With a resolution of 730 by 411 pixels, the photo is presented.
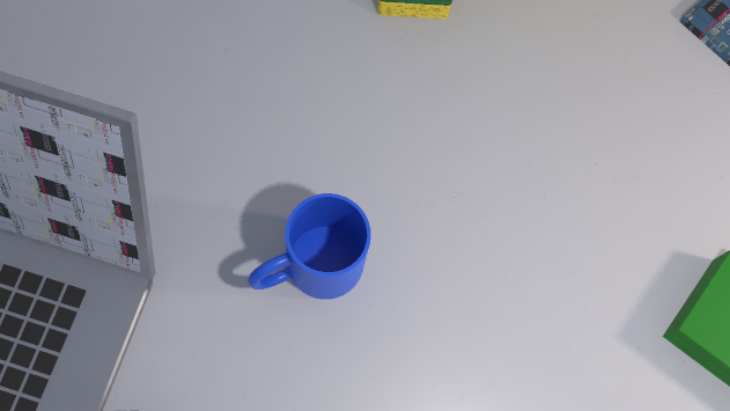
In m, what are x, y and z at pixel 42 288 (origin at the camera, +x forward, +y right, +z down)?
(0.738, -0.267, 0.069)

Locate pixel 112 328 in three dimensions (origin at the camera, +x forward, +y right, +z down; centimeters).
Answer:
(73.3, -20.7, 10.0)

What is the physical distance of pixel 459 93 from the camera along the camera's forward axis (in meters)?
0.832

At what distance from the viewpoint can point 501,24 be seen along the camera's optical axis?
85.7cm

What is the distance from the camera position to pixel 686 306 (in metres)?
0.768

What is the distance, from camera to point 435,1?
824 mm

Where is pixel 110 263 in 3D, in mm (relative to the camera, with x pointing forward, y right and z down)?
(742, -212, 48)

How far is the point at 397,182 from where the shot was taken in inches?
31.52

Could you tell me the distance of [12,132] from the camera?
2.011 feet

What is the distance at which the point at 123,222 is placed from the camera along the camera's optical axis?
0.676m

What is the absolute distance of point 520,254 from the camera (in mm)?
787

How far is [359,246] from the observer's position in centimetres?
76.6
